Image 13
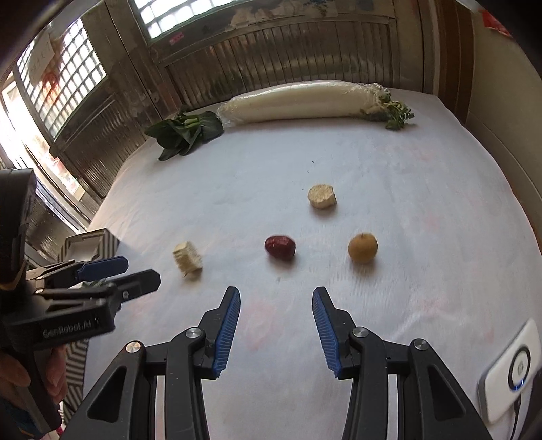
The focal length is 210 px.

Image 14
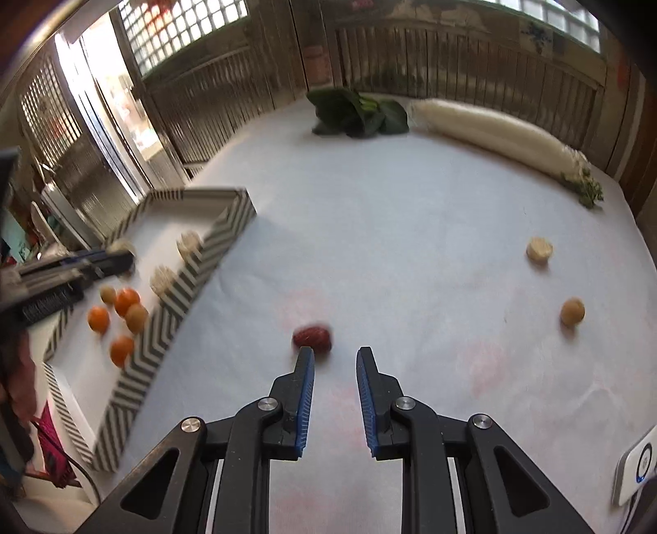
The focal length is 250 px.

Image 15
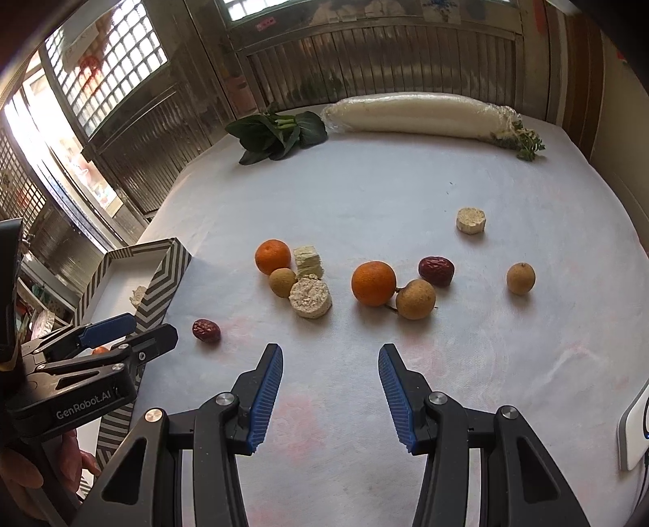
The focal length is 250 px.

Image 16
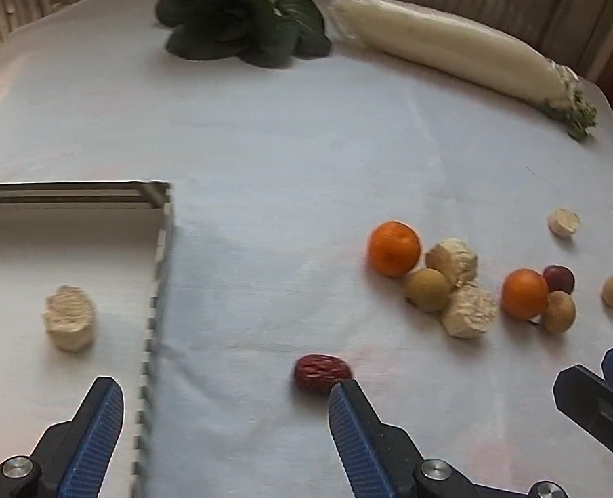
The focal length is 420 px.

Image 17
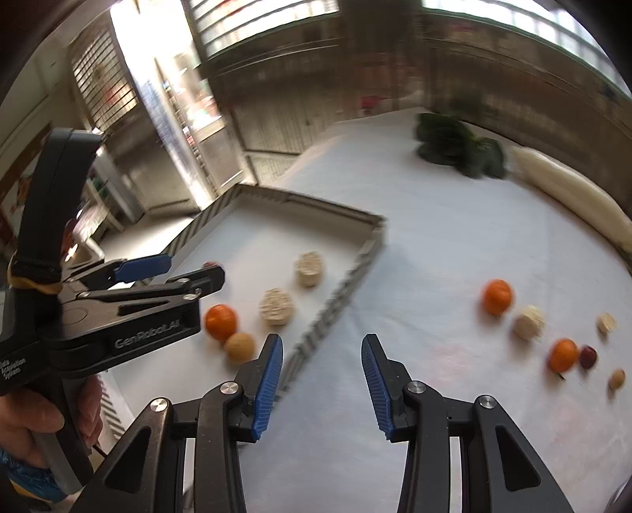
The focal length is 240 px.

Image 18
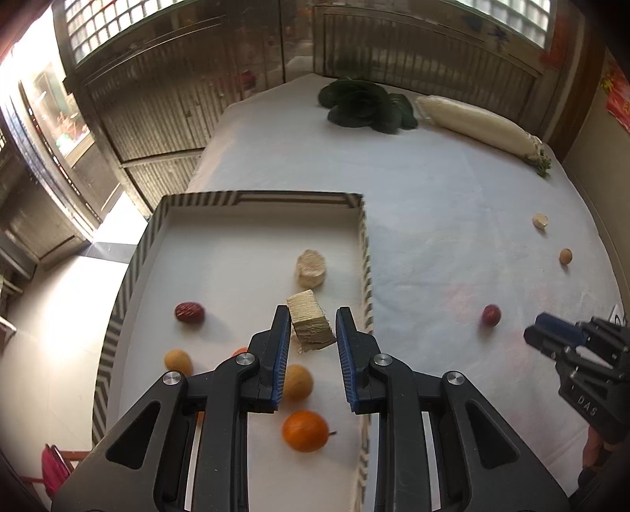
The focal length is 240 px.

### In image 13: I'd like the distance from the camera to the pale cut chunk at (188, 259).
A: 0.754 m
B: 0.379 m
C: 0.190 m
C

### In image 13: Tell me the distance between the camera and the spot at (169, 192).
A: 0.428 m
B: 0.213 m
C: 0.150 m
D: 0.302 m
D

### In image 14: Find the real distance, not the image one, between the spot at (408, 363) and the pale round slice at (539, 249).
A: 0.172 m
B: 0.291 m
A

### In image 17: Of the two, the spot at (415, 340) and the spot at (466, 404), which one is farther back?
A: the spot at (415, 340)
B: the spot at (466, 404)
A

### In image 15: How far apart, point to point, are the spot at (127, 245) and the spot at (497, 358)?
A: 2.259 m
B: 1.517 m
A

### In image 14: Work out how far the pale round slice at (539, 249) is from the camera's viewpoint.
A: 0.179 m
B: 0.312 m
A

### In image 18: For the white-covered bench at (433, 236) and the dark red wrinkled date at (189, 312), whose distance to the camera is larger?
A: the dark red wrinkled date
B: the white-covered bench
B

